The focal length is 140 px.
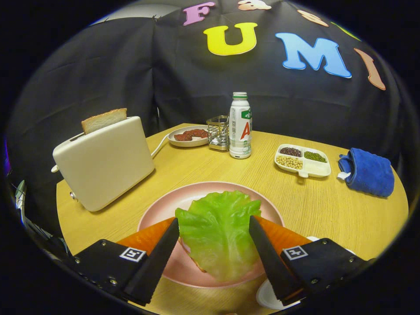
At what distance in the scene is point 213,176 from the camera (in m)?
0.323

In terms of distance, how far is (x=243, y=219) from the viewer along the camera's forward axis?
0.486 feet

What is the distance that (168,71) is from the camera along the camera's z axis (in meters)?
0.685

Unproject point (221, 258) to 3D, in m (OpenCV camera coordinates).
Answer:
(0.010, 0.114, 0.103)

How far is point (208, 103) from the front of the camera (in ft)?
2.285

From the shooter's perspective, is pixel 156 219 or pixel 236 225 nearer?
pixel 236 225

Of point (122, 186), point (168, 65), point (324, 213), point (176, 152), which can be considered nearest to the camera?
point (324, 213)

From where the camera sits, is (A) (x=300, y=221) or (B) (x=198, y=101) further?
(B) (x=198, y=101)

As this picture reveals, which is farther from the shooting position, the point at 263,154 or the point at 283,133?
the point at 283,133

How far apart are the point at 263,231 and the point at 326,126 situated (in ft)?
2.082

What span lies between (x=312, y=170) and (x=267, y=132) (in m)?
0.394

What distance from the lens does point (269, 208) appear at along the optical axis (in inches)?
7.26

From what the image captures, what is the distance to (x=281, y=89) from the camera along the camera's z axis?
1.607 ft

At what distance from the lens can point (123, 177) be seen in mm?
261

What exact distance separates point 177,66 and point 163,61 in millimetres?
138

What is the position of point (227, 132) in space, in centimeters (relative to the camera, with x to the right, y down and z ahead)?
(5.4, -8.6, 41.1)

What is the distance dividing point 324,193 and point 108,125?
1.525 ft

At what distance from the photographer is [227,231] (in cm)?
13.2

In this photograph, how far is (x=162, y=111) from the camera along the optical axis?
864 millimetres

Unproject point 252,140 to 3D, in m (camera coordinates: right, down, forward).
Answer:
(0.155, -0.069, 0.496)

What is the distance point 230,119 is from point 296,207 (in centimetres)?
28.0

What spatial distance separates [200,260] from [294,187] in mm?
240

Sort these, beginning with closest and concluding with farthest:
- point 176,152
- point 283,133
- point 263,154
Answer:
point 263,154, point 176,152, point 283,133
